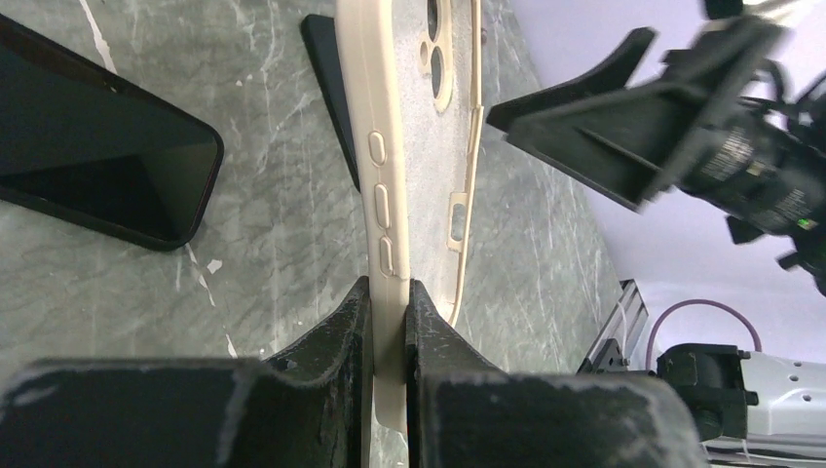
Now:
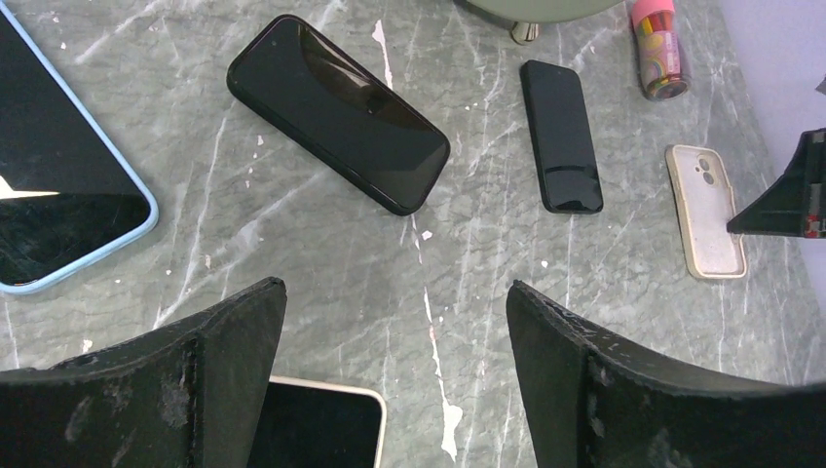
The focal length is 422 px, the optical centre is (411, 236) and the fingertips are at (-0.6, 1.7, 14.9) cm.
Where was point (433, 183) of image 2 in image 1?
[209, 194]
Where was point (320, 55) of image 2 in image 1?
out of view
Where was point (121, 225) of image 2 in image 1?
out of view
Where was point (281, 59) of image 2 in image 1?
out of view
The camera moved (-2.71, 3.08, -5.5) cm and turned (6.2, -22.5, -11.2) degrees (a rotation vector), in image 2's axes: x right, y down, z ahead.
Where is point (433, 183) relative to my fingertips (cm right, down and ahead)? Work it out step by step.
Same point in image 1: (209, 194)
Lens distortion: small
With the camera's turn undone = (209, 194) rotated by (-6.2, 22.5, 11.2) degrees = (395, 223)
Parallax in y = 223 - 183 = 40 px
Pixels from centre = 223 - 236 = -13 px
Depth = (focal length * move down - pixels from centre * move ahead) / parallax = (422 * 3.08 - (-13) * (-5.5)) / 40 = (1299.76 - 71.5) / 40 = 1228.26 / 40 = 30.7 cm
Right of the camera = (x - centre x) * depth / focal length = (433 - 411) * 30.7 / 422 = 1.6 cm
Down from the camera = (y - centre y) * depth / focal length = (183 - 236) * 30.7 / 422 = -3.9 cm
From the fingertips = (right, down, depth) - fingertips = (1.6, -3.9, 30.7) - (-0.6, 1.7, 14.9) = (2.2, -5.6, 15.8) cm
Would closing now pinch that exact spot? no
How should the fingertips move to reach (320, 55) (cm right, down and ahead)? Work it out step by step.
Same point in image 1: out of view, so can't triangulate
Depth by eye ~ 28.5 cm
Right of the camera = (x - centre x) * depth / focal length = (320 - 411) * 28.5 / 422 = -6.1 cm
Down from the camera = (y - centre y) * depth / focal length = (55 - 236) * 28.5 / 422 = -12.2 cm
From the fingertips = (right, down, depth) - fingertips = (-6.1, -12.2, 28.5) - (-0.6, 1.7, 14.9) = (-5.5, -13.9, 13.6) cm
Would closing now pinch that exact spot? no
